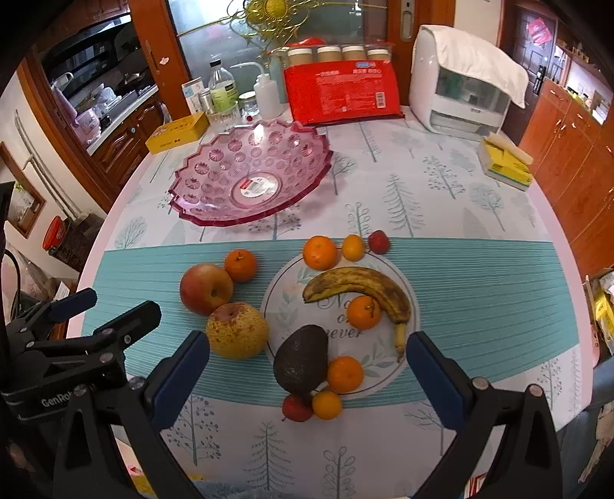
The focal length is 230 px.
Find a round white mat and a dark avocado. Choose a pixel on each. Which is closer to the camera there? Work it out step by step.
Round white mat: at (384, 369), depth: about 24.9 cm
Dark avocado: at (301, 359), depth: about 22.3 cm
Comparison: 22.3 < 24.9
Answer: dark avocado
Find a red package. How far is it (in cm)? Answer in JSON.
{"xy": [342, 92], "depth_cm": 42.7}
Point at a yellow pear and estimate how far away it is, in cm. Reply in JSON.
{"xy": [237, 330], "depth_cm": 22.7}
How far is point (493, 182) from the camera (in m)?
0.384
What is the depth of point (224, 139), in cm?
40.9
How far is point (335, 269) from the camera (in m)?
0.292
